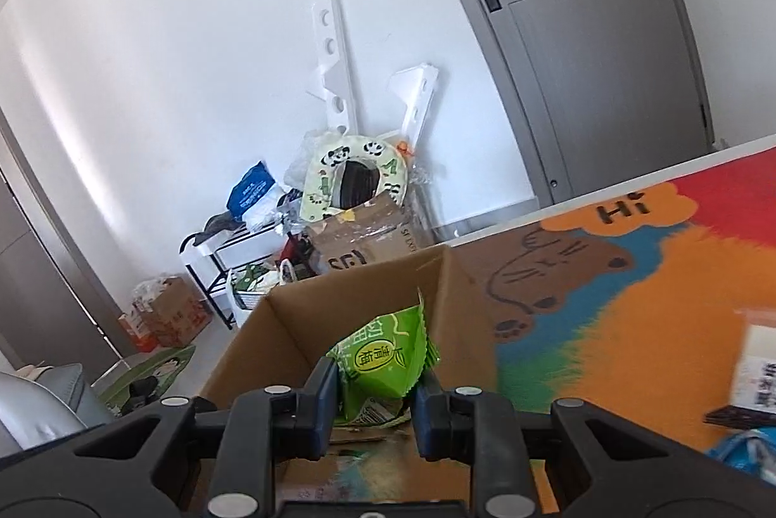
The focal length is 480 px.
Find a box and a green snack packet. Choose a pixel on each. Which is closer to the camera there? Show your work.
Box: at (371, 232), depth ≈ 176.2 cm
Green snack packet: at (382, 361), depth ≈ 12.7 cm
Depths: 12.7 < 176.2
Closer to the camera: green snack packet
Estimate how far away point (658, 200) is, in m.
0.41
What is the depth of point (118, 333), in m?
2.57
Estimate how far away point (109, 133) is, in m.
2.12
